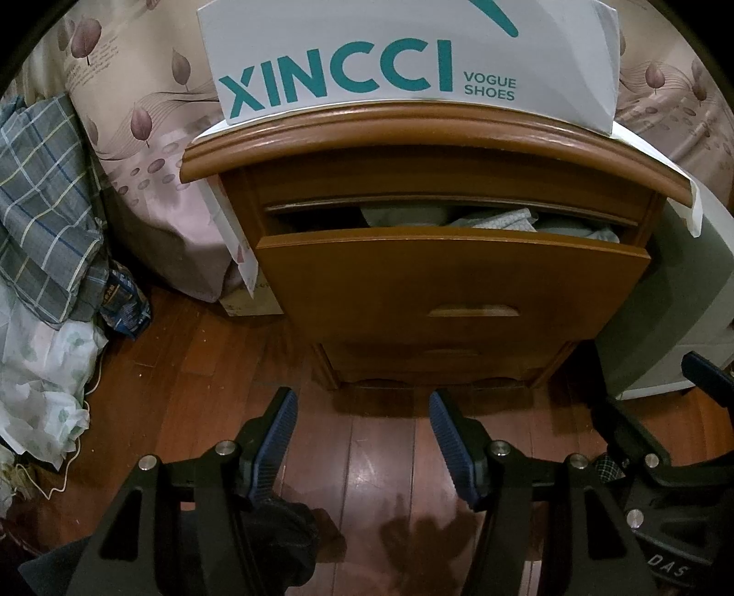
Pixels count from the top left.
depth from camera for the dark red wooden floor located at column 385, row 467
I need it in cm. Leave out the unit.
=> 44.7
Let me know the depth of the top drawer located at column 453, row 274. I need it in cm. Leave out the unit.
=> 22.3
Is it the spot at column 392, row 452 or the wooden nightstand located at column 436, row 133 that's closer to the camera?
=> wooden nightstand located at column 436, row 133
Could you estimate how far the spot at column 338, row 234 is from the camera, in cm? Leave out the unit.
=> 21.1
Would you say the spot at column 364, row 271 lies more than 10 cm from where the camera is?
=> Yes
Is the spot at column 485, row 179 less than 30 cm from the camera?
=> Yes
